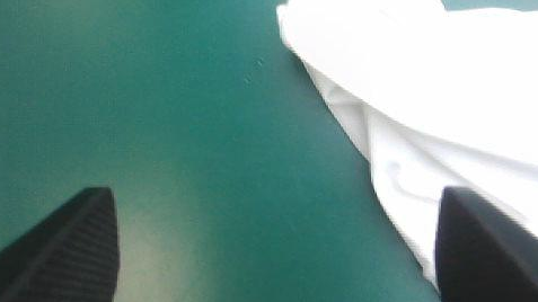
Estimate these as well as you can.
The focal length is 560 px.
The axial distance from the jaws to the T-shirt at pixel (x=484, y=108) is 18.2 cm.
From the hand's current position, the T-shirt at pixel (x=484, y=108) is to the right.
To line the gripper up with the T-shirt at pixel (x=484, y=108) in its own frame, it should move 11.6 cm right and 5.3 cm down.
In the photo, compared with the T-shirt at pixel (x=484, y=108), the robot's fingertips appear lower.
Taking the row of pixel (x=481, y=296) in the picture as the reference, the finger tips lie above it.
